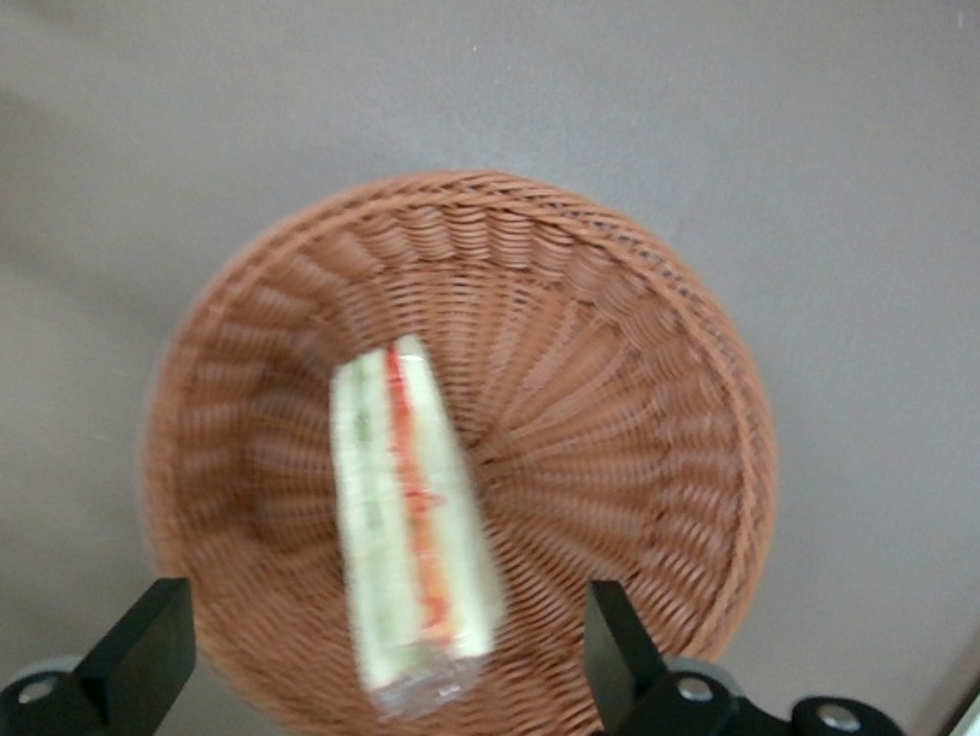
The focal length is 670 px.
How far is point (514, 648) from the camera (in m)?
0.36
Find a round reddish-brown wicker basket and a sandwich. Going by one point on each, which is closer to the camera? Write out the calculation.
Round reddish-brown wicker basket: pixel (631, 421), depth: about 34.0 cm
Sandwich: pixel (410, 519), depth: about 26.9 cm
Compare the depths: 26.9 < 34.0
Closer: sandwich
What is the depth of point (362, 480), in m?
0.28
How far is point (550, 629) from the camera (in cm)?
35.9
